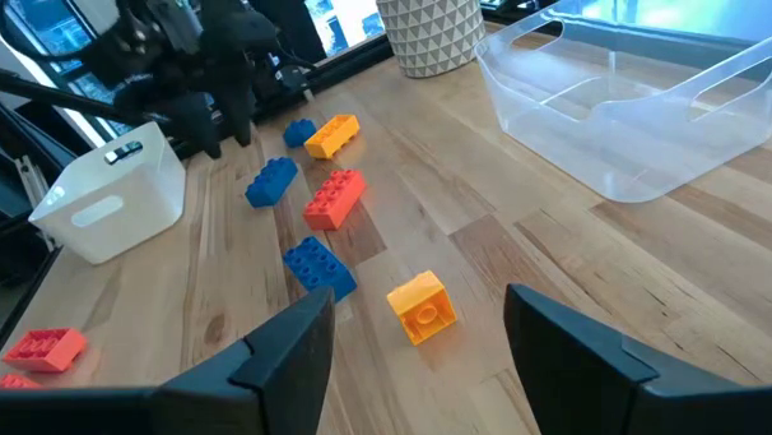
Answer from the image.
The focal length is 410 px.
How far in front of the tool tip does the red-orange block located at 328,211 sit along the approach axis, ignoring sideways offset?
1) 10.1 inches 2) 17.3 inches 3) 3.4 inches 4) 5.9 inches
1
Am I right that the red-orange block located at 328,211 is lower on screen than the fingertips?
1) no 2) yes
1
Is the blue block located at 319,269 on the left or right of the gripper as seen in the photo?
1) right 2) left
2
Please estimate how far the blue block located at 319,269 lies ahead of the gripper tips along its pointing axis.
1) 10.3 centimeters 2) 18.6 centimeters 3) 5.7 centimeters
2
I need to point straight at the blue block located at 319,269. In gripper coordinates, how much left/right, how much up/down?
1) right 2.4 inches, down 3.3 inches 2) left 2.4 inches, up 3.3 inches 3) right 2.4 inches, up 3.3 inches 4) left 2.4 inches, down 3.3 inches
4
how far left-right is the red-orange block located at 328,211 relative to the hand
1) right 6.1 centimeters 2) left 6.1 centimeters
2
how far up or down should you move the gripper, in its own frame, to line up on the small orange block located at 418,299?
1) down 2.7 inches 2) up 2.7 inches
1
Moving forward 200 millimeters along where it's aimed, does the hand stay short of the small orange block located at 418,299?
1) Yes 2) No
2
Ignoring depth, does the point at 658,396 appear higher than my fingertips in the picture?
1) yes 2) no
2
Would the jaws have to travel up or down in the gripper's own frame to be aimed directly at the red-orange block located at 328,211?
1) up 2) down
2
